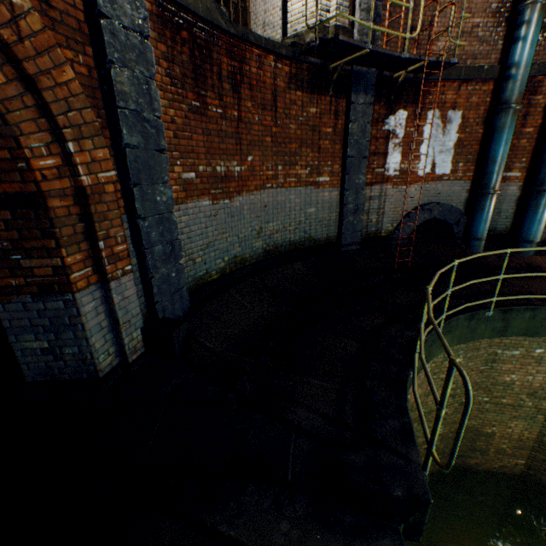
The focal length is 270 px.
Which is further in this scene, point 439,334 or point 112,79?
point 112,79

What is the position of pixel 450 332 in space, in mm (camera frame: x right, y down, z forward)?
(3347, 1116, 5137)

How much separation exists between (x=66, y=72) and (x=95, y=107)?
1.47 ft

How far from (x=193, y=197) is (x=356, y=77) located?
488 centimetres

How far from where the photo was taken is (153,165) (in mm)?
3385

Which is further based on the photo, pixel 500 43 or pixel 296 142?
pixel 500 43

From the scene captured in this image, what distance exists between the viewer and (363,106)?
6.50m

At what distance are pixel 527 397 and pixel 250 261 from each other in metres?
7.27

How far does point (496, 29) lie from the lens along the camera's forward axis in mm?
6613

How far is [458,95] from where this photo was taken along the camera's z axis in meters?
7.11

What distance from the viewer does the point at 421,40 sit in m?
6.59

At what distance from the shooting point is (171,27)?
3592 millimetres

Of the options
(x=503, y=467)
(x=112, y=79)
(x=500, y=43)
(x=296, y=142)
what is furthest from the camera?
(x=503, y=467)

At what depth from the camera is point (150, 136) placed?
10.8ft

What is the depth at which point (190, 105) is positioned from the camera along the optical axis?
160 inches

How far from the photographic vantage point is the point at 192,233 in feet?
14.7

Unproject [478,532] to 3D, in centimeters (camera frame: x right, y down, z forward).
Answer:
(623, 789, 829)

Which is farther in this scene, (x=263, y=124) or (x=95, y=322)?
(x=263, y=124)

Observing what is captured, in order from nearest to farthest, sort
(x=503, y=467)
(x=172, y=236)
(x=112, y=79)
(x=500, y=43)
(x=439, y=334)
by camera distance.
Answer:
(x=439, y=334), (x=112, y=79), (x=172, y=236), (x=500, y=43), (x=503, y=467)

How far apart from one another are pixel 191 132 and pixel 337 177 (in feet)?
13.4

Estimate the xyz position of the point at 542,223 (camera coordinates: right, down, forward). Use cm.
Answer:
(721, -134, 732)

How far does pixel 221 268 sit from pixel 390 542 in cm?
430

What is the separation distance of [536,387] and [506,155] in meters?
5.72
